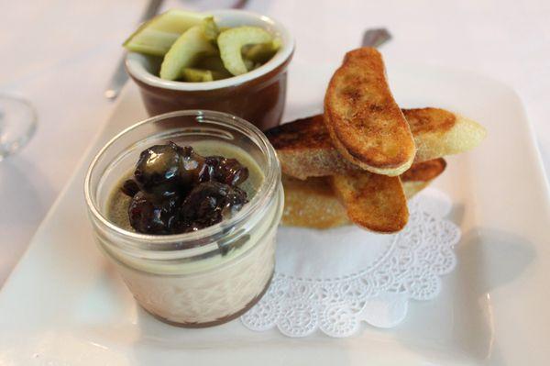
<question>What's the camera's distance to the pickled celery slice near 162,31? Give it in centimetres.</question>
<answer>31.0 centimetres</answer>
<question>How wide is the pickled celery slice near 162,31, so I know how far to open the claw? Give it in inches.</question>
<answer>0.6 inches</answer>
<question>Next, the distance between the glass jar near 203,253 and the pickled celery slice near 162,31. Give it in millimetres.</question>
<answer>121 millimetres</answer>
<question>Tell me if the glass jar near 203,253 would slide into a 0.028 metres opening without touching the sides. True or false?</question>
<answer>false</answer>
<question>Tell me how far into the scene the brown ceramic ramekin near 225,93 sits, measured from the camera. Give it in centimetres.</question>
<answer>29.0 centimetres</answer>
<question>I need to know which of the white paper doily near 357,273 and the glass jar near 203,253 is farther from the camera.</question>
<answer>the white paper doily</answer>
